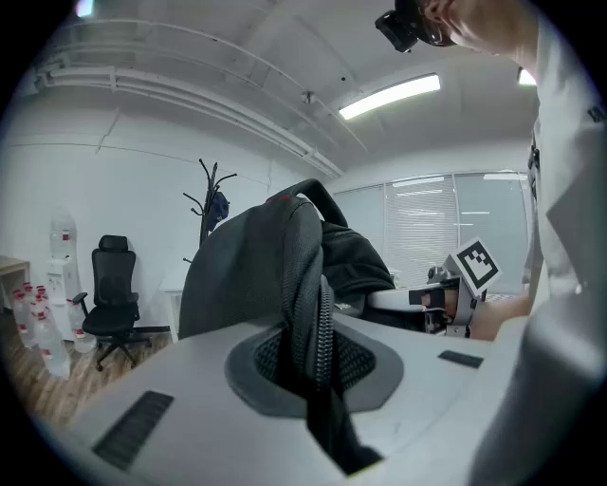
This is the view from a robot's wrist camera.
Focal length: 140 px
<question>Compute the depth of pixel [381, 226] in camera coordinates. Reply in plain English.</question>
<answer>The camera is 219 cm from pixel [381, 226].</answer>
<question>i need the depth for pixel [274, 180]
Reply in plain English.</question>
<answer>It's 227 cm away.</answer>
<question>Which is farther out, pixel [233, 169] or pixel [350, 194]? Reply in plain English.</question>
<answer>Pixel [350, 194] is deeper.</answer>
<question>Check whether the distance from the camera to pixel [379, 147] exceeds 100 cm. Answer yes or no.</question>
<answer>yes</answer>
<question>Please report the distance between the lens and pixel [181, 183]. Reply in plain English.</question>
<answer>Estimated at 135 cm.</answer>
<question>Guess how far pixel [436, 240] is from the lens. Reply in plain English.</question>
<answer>Around 160 cm.</answer>
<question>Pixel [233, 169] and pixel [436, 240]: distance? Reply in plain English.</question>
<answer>306 cm</answer>
